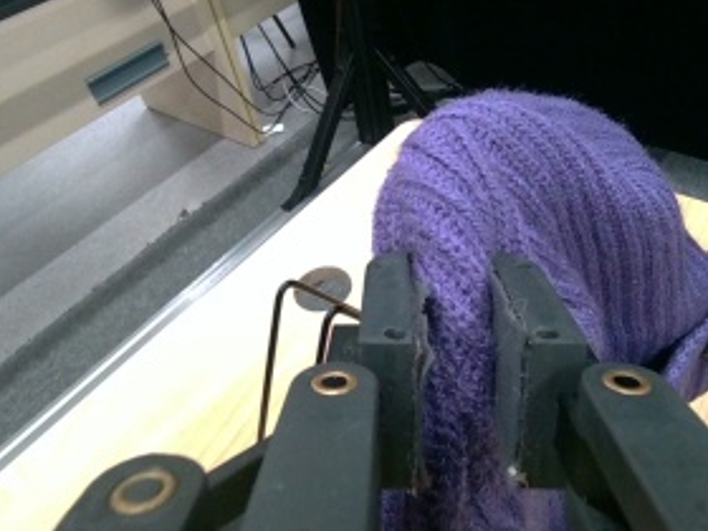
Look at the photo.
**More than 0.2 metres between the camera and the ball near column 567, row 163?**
I can't spot any ball.

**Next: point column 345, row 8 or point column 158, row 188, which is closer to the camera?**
point column 345, row 8

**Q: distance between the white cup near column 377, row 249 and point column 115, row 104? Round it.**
I can't spot any white cup.

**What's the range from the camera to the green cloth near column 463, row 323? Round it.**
I can't see the green cloth here.

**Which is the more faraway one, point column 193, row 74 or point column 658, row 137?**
point column 193, row 74

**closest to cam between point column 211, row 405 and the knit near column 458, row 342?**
the knit near column 458, row 342

